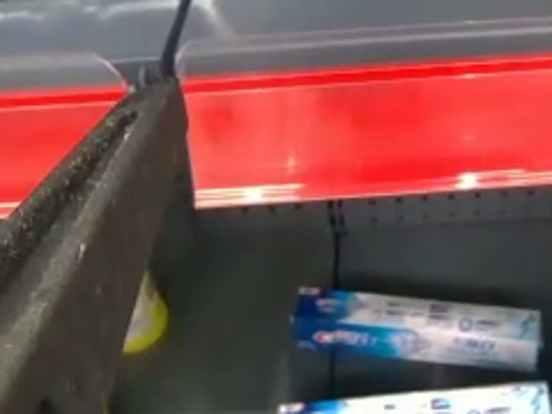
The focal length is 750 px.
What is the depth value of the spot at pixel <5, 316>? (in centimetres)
About 9.0 centimetres
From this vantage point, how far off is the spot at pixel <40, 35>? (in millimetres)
About 255 millimetres
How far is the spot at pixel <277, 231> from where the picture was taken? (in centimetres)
About 72.3 centimetres
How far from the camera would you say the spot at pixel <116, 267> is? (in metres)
About 0.107 metres
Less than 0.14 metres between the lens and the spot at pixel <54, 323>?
Yes
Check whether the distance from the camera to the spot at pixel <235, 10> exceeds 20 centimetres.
Yes
